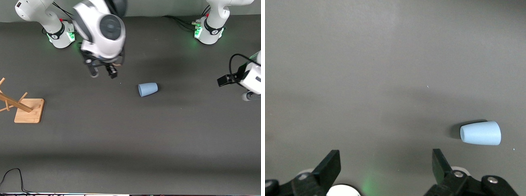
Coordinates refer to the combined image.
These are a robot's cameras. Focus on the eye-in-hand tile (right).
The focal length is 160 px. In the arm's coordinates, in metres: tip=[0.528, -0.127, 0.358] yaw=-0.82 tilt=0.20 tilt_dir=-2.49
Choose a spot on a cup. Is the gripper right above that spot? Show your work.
Cup: pixel (481, 133)
Going straight down, the gripper lands at: (395, 86)
Error right in the picture ~ 0.267 m
Error up in the picture ~ -0.139 m
Picture right, in the arm's axes = (cos(yaw), sin(yaw)) = (cos(-0.82), sin(-0.82)) = (0.682, -0.731)
Picture up, in the arm's axes = (-sin(yaw), cos(yaw)) = (0.731, 0.682)
Move = error right * picture right + error up * picture up = 0.267 * (0.682, -0.731) + (-0.139) * (0.731, 0.682) = (0.080, -0.290) m
Goal = tip + move = (0.528, -0.127) + (0.080, -0.290) = (0.608, -0.417) m
Distance to move = sqrt(0.080**2 + (-0.290)**2) = 0.301 m
Lined up (within 0.02 m)? 0.301 >= 0.02, so no
